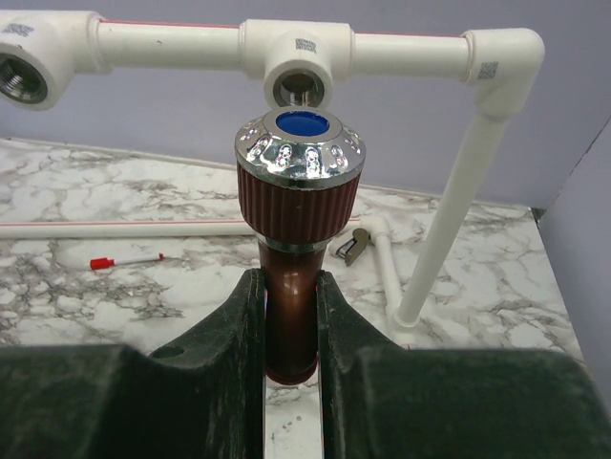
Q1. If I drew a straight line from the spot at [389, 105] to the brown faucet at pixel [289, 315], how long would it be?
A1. 56 cm.

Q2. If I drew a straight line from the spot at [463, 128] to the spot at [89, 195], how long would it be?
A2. 67 cm.

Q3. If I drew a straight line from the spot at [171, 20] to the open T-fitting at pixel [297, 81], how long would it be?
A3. 48 cm.

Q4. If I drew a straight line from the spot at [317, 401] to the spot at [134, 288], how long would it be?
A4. 31 cm.

